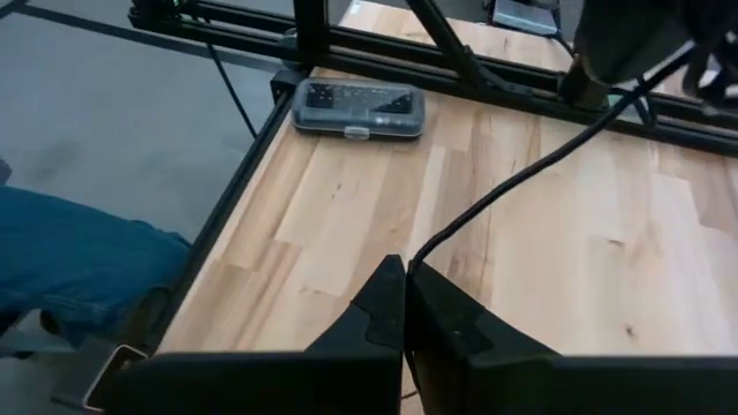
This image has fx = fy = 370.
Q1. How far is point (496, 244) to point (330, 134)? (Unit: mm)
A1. Roughly 225 mm.

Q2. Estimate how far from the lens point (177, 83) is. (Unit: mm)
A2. Roughly 1539 mm.

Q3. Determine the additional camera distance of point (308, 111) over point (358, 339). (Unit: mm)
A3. Roughly 367 mm.

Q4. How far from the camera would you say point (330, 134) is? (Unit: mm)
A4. Roughly 442 mm.

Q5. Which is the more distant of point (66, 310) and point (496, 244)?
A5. Point (66, 310).

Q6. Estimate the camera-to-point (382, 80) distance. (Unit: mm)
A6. Roughly 505 mm.

